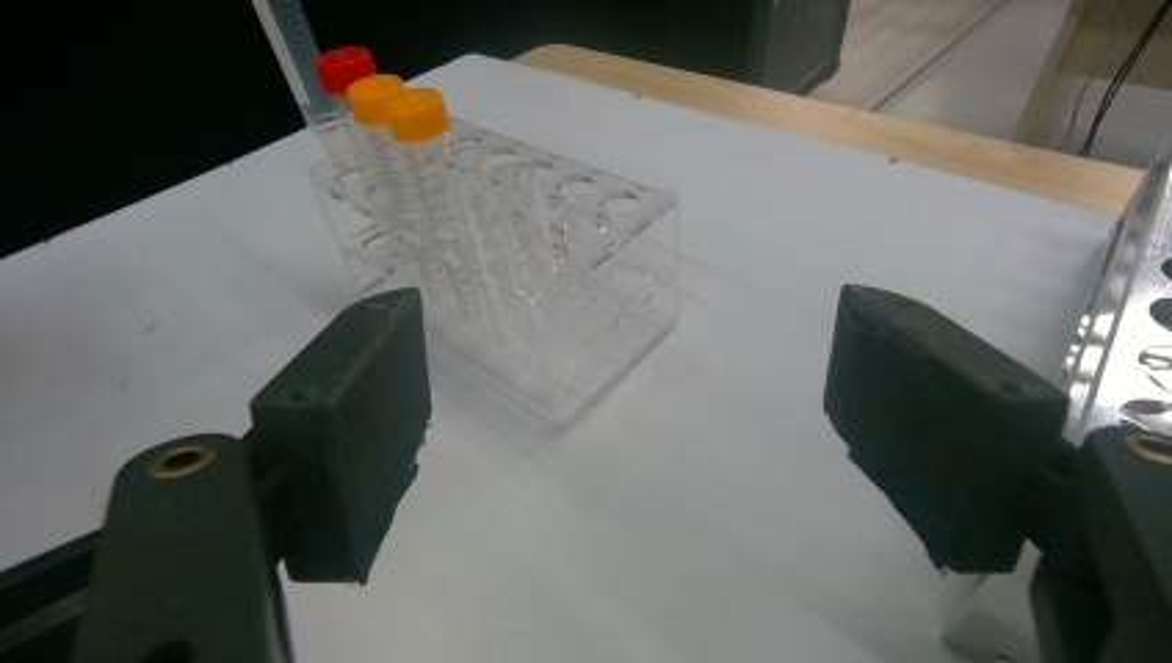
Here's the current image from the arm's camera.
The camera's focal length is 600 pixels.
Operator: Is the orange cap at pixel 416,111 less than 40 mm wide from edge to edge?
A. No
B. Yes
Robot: B
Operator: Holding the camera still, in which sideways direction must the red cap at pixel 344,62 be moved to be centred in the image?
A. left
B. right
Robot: B
